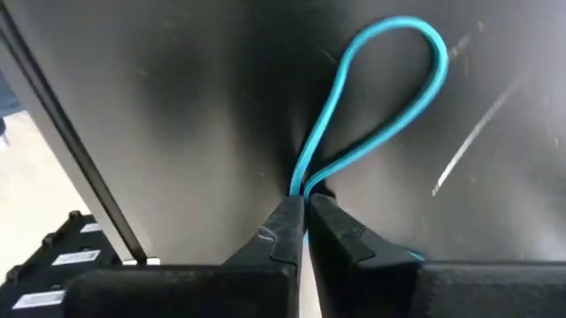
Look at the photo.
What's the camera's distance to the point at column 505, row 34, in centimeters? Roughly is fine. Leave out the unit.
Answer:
9
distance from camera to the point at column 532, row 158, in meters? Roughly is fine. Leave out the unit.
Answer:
0.11
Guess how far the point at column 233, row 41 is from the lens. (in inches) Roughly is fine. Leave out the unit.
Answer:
4
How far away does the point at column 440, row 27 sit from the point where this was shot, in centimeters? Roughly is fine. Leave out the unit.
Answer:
9
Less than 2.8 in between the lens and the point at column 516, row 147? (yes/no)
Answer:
no
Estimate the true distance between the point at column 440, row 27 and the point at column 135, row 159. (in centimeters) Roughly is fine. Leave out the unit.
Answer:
12
